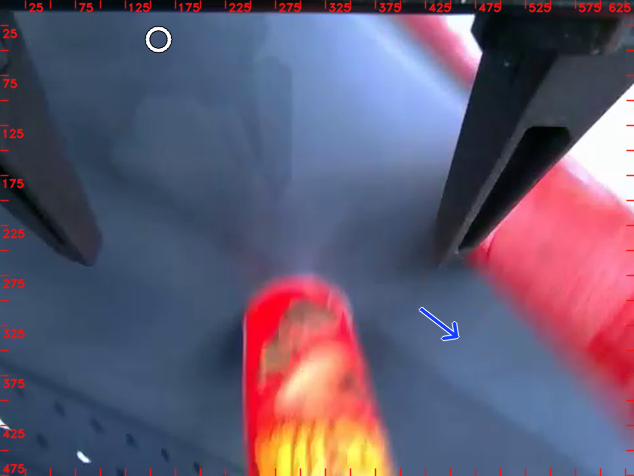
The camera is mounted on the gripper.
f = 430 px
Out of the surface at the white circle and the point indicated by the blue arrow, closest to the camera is the surface at the white circle.
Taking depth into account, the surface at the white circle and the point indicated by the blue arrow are twenty-four centimetres apart.
